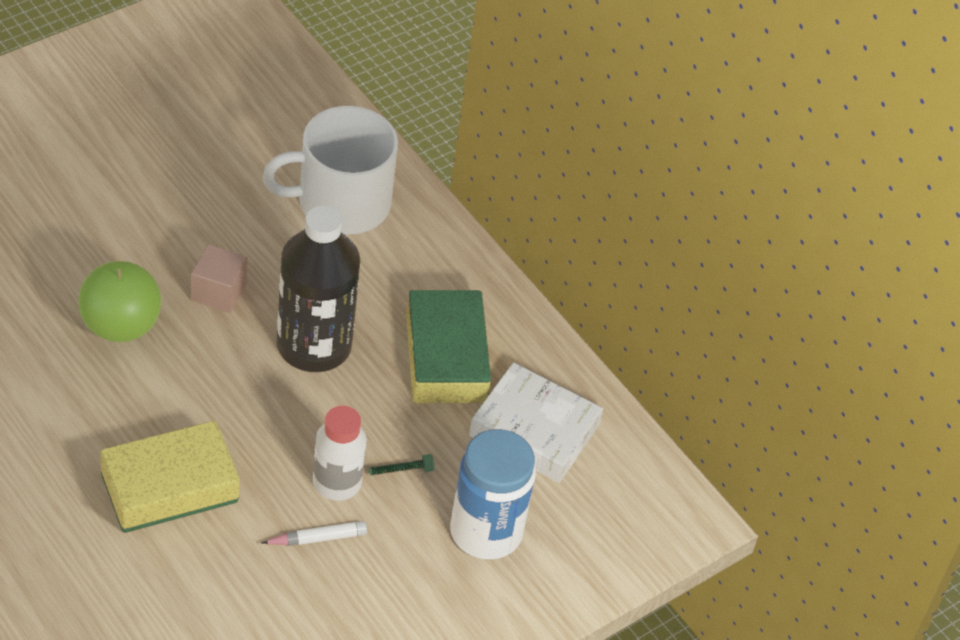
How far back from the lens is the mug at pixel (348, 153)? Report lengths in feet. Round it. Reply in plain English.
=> In camera coordinates, the mug at pixel (348, 153) has a depth of 7 feet.
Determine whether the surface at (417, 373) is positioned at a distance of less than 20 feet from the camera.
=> yes
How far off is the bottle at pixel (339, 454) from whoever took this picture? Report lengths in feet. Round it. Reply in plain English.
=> From the viewpoint of this photo, the bottle at pixel (339, 454) is 6 feet away.
